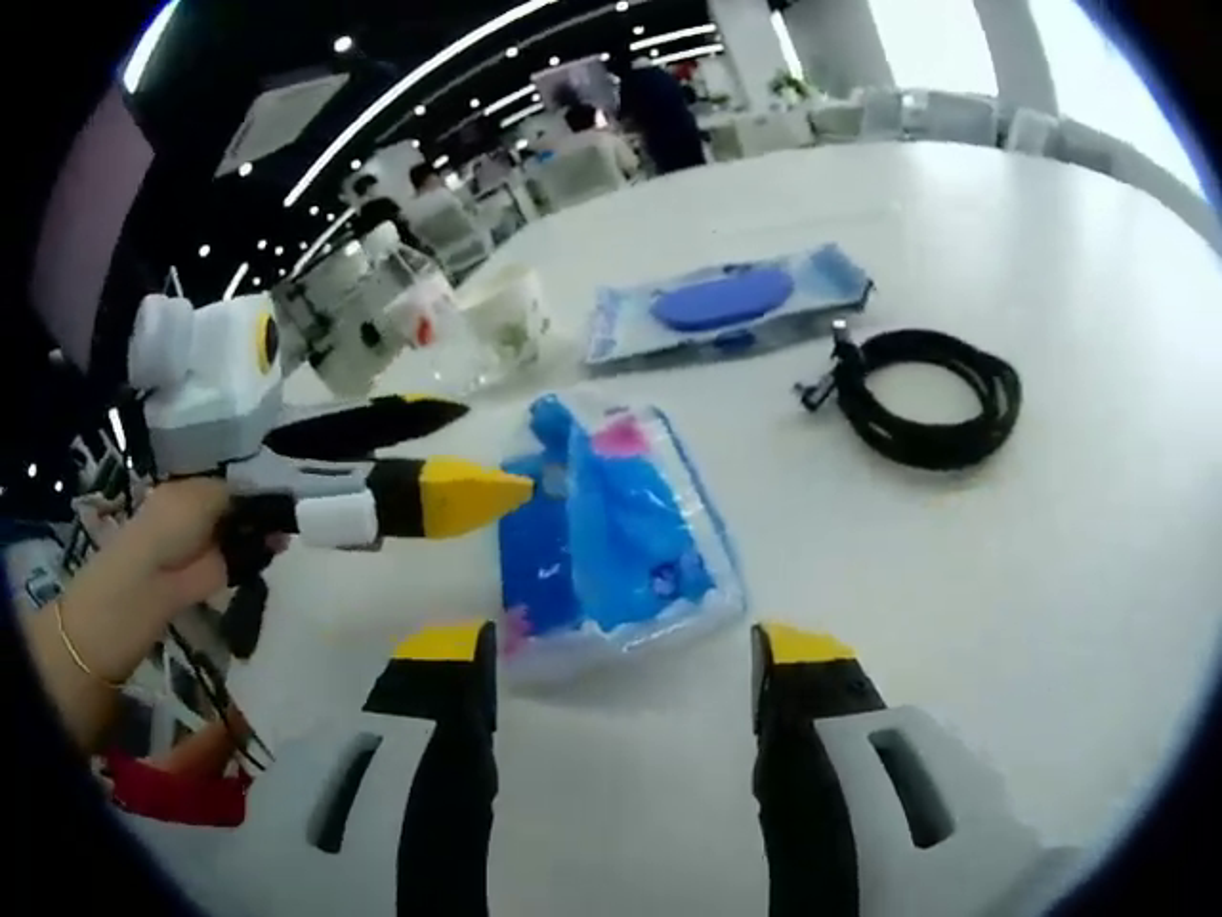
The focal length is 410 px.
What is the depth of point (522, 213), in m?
3.07
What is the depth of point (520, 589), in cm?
17.0
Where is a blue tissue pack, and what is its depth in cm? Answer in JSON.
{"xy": [617, 558], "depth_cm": 15.5}
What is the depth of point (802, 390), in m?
0.19
